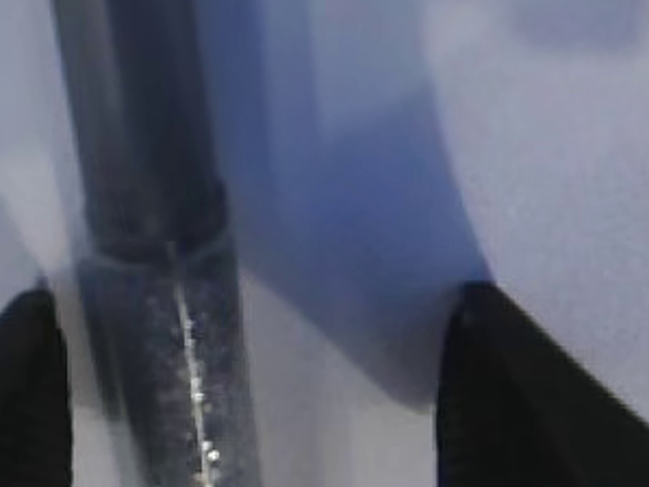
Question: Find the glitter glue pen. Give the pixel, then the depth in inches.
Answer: 159,357, 4 in

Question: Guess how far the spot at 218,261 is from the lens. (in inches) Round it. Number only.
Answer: 4

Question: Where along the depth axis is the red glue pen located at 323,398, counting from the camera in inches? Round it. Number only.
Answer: No red glue pen in view

